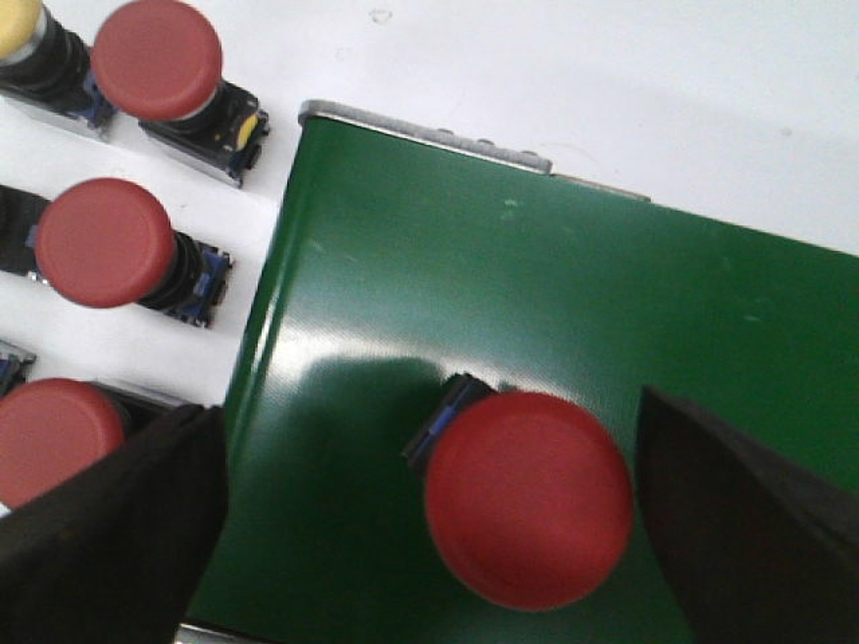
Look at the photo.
- the red mushroom-shaped push button at pixel (529,495) width (real) (millimeters): 35
- distant one of the yellow cap at pixel (16,36), the red mushroom-shaped push button at pixel (529,495): yellow cap
